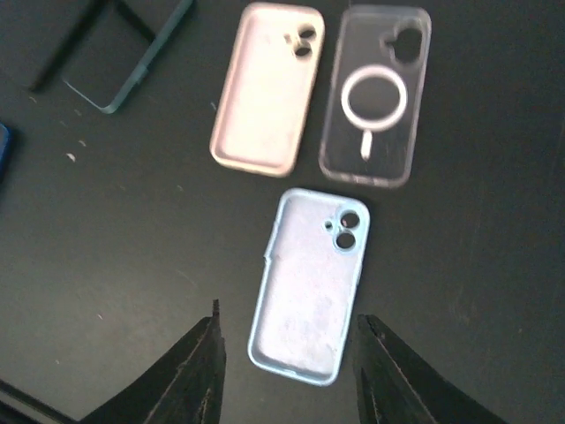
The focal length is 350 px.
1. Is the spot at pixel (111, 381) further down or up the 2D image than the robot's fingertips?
down
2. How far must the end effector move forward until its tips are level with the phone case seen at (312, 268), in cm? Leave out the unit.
17.3
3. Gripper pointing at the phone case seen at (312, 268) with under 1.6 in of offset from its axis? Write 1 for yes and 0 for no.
0
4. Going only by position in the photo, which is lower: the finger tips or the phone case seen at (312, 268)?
the finger tips
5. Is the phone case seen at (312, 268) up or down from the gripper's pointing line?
down
